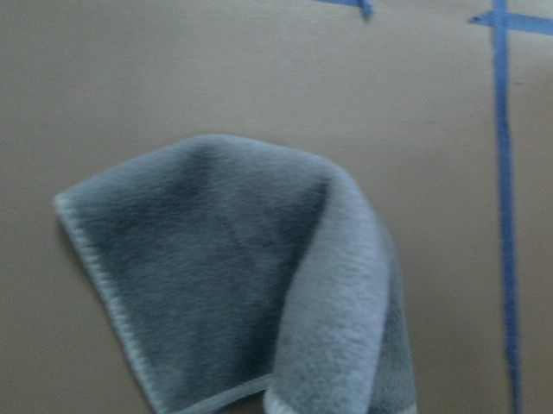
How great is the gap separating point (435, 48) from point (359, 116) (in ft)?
0.203

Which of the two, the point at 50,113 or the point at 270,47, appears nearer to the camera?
the point at 50,113

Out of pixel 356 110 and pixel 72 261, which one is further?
pixel 356 110

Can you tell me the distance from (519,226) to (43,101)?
0.258m

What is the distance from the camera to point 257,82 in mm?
203

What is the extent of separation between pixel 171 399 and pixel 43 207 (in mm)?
106

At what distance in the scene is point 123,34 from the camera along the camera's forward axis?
0.191 meters

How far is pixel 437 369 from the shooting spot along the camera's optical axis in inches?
8.43

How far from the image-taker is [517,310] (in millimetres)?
226

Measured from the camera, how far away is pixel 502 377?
222mm

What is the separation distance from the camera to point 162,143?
19.1 centimetres

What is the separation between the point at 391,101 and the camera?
21.7 cm

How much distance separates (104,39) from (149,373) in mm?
159

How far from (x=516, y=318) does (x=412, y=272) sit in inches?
2.75

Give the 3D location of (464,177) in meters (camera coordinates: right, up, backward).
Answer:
(0.105, 0.016, -0.224)

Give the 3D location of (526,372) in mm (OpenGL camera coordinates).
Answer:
(141, -94, -225)

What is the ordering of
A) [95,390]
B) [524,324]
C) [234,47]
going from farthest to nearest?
[524,324], [234,47], [95,390]

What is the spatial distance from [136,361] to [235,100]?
0.133m

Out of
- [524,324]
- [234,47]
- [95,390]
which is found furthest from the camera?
[524,324]

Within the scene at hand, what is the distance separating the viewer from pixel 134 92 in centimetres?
19.0

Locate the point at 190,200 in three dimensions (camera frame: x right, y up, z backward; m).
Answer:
(-0.042, 0.002, -0.192)

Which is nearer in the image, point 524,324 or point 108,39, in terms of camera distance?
point 108,39

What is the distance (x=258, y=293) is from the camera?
19.4 cm
